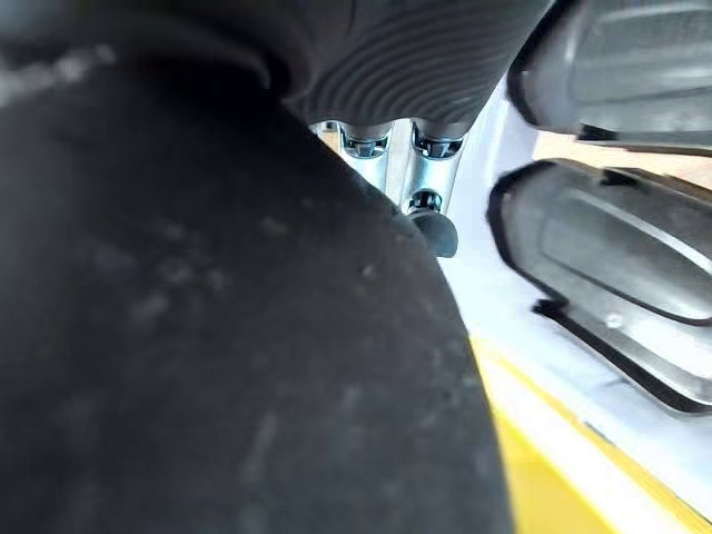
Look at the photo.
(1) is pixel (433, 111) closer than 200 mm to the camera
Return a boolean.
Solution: true
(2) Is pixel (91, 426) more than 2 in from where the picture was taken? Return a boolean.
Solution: false
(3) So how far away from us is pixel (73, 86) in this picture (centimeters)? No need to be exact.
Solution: 4 cm
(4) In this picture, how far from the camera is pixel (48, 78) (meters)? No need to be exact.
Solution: 0.04 m
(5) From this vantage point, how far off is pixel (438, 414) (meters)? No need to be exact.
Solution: 0.05 m
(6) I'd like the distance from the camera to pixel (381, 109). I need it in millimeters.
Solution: 85 mm
